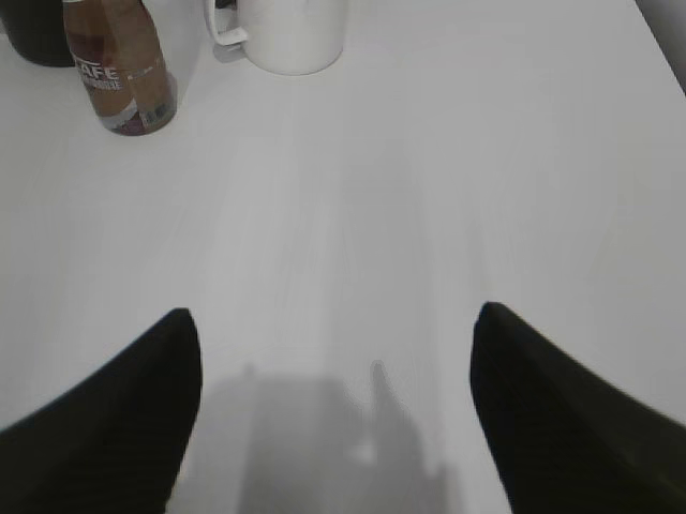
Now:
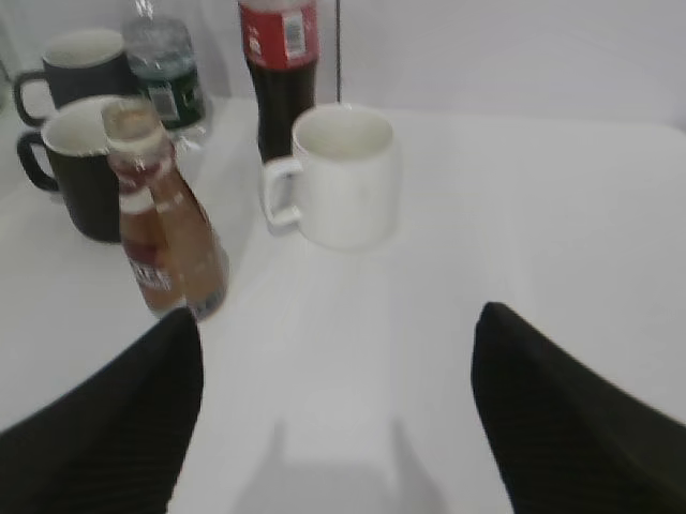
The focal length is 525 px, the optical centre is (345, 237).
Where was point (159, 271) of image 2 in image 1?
[107, 68]
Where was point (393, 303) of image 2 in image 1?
[339, 120]
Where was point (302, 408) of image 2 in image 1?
[254, 201]
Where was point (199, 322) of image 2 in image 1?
[151, 134]
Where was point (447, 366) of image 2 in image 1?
[387, 169]
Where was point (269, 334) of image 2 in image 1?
[220, 144]
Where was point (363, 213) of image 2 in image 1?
[310, 32]
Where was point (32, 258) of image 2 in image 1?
out of view
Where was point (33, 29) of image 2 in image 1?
out of view
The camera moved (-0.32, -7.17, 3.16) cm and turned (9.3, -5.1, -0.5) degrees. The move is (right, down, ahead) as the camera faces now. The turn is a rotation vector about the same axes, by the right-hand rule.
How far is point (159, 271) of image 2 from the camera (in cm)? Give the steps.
Match in image 1: (107, 68)
Lens distortion: small
Corrected for the turn = (107, 68) rotated by (-9.3, 5.1, 0.5) degrees = (170, 161)
Disparity in y = 161 - 271 = -110 px
Pixels from centre = 161 - 237 = -76 px
Depth = (focal length * move down - pixels from centre * move ahead) / disparity = (525 * (-7.17) - (-76) * 3.16) / (-110) = (-3764.25 - (-240.16)) / (-110) = -3524.09 / (-110) = 32.0 cm
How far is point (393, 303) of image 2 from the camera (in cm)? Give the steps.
Match in image 1: (339, 120)
Lens distortion: small
Corrected for the turn = (339, 120) rotated by (-9.3, 5.1, 0.5) degrees = (386, 207)
Disparity in y = 207 - 303 = -96 px
Pixels from centre = 207 - 237 = -30 px
Depth = (focal length * move down - pixels from centre * move ahead) / disparity = (525 * (-7.17) - (-30) * 3.16) / (-96) = (-3764.25 - (-94.8)) / (-96) = -3669.45 / (-96) = 38.2 cm
